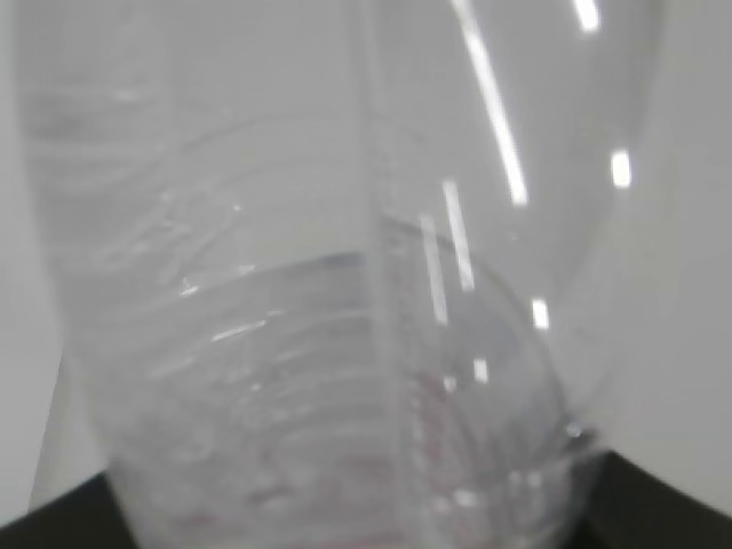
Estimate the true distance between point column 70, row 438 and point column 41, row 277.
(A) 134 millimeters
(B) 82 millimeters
A
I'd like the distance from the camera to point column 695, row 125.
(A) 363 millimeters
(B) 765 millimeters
A
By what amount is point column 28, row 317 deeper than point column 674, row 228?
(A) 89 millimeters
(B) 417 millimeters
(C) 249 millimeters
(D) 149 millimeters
A
